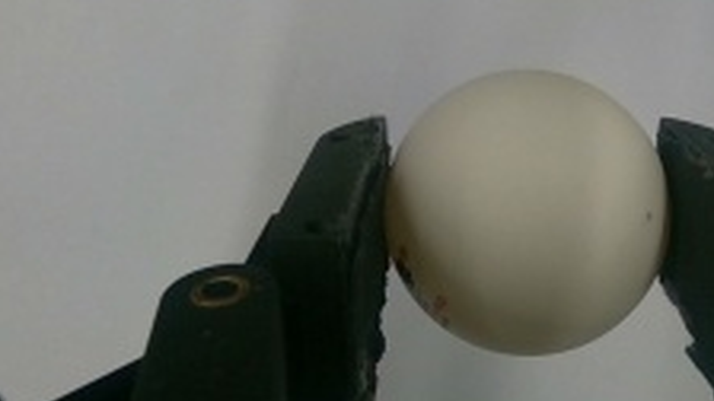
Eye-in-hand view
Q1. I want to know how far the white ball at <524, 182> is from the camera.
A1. Roughly 0.077 m from the viewpoint.

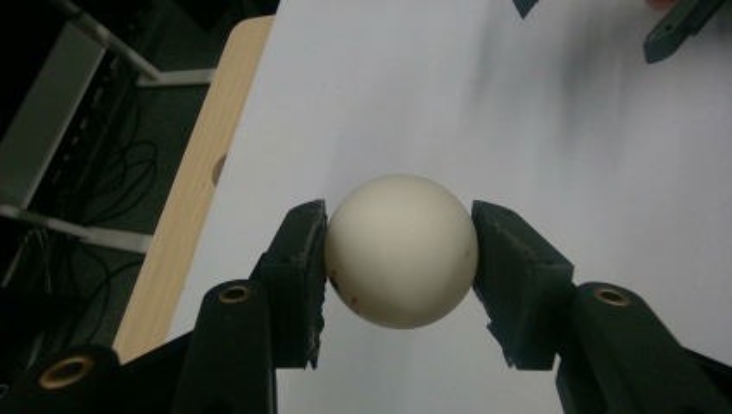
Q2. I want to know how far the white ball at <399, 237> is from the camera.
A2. Roughly 0.077 m from the viewpoint.

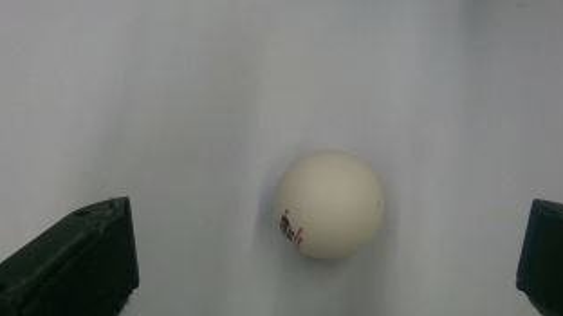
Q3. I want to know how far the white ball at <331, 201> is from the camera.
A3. Roughly 0.133 m from the viewpoint.

